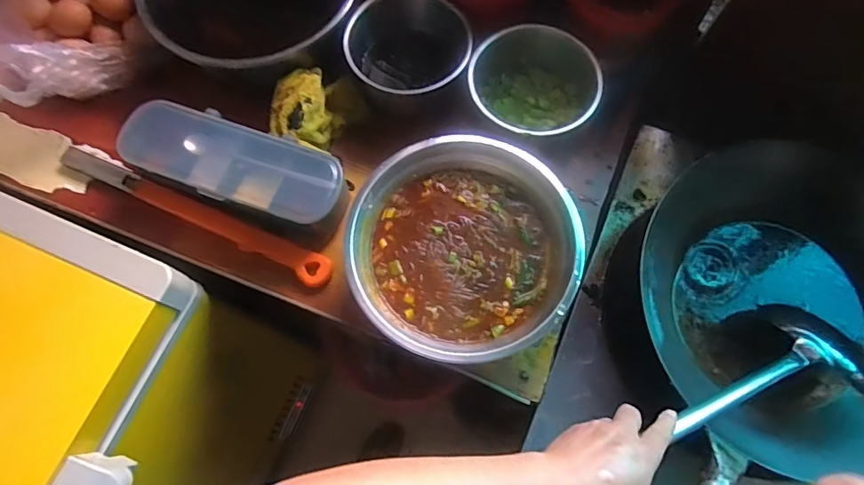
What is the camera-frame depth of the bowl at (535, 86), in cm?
60.5
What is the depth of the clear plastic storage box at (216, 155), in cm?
58.6
